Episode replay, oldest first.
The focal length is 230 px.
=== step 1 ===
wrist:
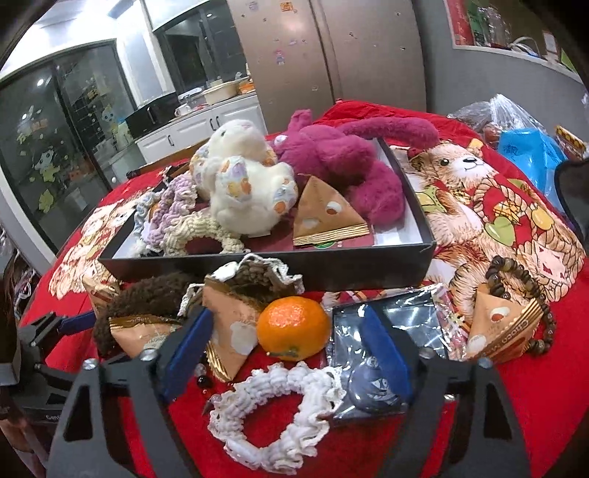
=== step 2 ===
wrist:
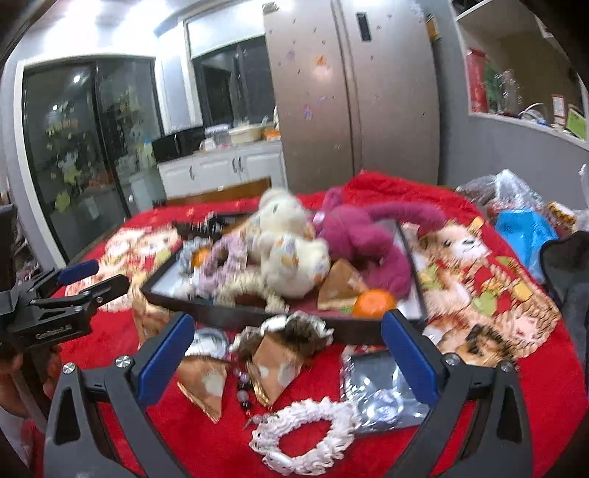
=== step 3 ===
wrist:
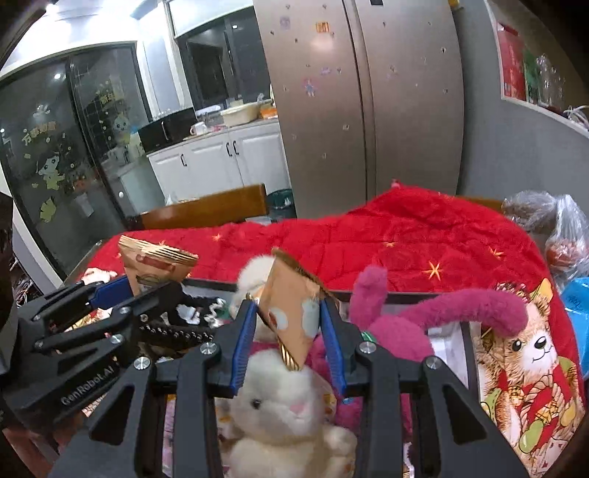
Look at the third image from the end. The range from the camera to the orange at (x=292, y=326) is 0.11 m.
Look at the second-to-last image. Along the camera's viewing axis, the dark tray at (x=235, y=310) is 0.19 m out.
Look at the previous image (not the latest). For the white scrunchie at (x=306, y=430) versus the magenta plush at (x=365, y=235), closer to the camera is the white scrunchie.
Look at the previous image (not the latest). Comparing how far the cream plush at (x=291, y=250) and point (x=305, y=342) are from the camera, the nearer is point (x=305, y=342).
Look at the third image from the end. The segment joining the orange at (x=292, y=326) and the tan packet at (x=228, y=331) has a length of 0.04 m.
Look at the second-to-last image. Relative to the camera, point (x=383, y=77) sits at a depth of 0.83 m.
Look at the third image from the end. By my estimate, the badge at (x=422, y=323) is 0.10 m from the camera.
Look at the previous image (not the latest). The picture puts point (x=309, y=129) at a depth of 1.10 m.
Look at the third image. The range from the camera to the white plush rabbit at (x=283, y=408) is 0.08 m.
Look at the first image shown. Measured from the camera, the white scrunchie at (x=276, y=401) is 0.10 m away.
